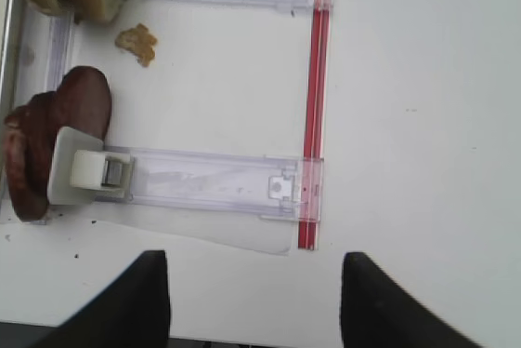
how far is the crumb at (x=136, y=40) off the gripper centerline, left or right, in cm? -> left: 7.4
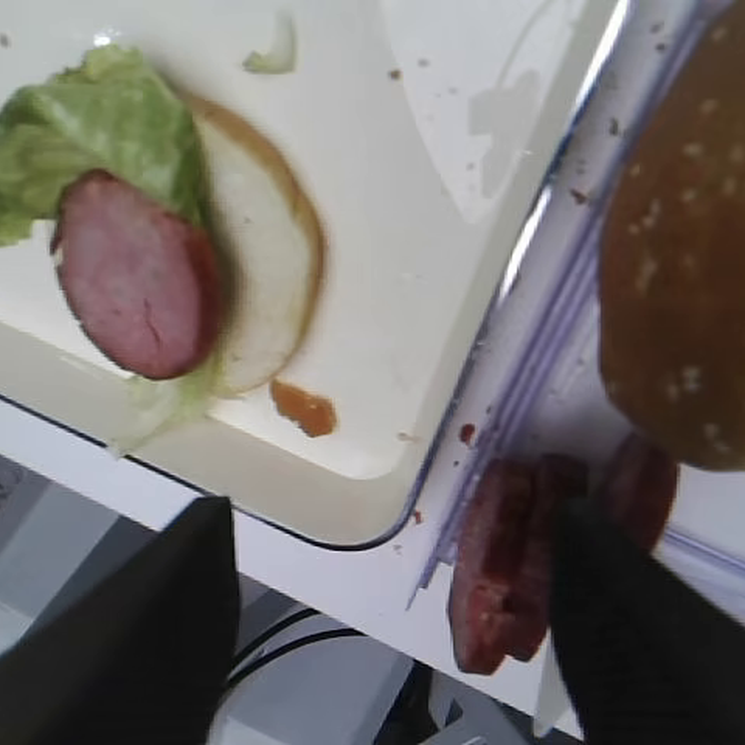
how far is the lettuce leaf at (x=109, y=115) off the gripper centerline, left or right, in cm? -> left: 7.0
